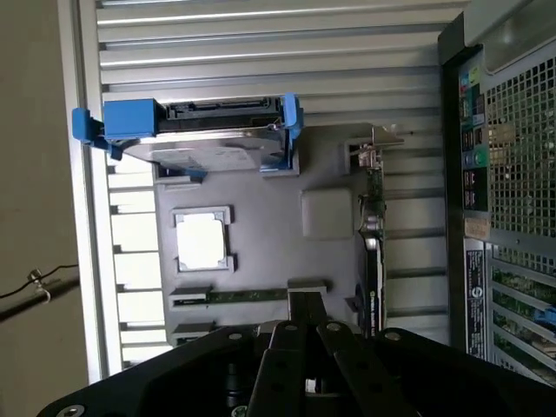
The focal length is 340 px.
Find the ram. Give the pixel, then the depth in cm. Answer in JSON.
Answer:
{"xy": [248, 297], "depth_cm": 32.3}

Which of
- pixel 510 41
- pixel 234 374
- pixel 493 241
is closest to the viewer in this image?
pixel 234 374

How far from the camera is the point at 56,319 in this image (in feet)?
3.672

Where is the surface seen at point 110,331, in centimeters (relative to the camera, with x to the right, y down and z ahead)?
(-17.0, 12.1, 34.6)

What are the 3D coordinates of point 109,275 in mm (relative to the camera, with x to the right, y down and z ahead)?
(-169, 64, 344)

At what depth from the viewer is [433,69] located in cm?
32.6

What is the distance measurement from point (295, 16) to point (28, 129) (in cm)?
116.3

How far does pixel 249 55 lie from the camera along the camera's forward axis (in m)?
0.331

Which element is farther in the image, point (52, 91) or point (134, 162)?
point (52, 91)

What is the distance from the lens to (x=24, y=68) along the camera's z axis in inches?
44.00

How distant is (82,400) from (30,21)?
4.769 feet

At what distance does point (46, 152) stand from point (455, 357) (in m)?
1.332

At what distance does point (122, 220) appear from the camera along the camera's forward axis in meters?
0.341

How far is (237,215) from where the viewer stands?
0.332 meters

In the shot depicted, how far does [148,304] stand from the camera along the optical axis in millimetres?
344

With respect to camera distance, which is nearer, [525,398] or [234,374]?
[525,398]

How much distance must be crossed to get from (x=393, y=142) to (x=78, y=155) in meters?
0.295

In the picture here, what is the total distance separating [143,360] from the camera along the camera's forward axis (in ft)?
1.139
